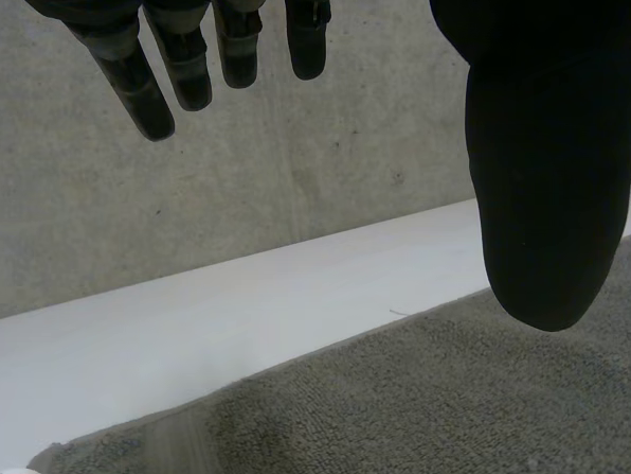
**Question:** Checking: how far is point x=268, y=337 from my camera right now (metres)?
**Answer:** Around 0.395 metres.

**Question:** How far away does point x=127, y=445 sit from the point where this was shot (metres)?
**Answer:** It's about 0.273 metres away.

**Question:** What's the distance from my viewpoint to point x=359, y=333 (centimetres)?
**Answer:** It's 37.1 centimetres away.

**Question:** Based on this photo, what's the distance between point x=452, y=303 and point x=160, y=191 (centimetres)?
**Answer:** Approximately 45.5 centimetres.

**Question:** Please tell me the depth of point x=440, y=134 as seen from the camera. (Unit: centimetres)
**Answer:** 79.3 centimetres.

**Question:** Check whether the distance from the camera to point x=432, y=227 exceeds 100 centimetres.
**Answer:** No.

